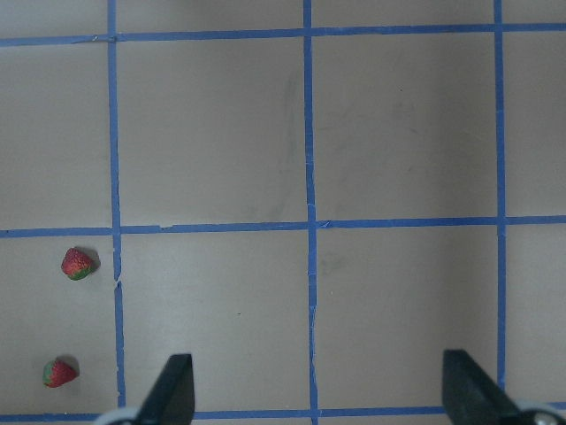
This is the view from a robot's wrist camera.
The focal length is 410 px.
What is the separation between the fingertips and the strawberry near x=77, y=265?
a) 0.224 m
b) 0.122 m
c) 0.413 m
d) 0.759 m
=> c
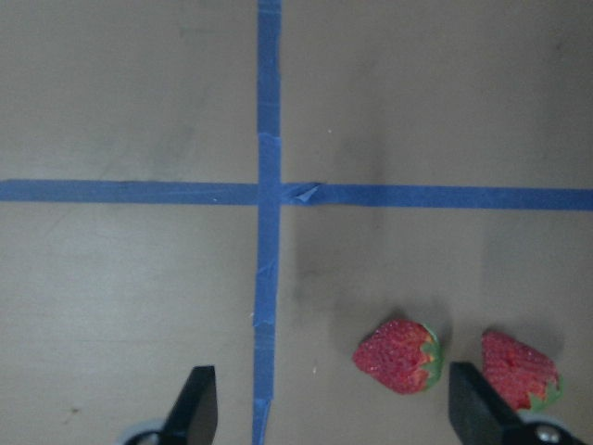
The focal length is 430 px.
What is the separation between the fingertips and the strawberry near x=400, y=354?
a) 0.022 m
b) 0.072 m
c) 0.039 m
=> c
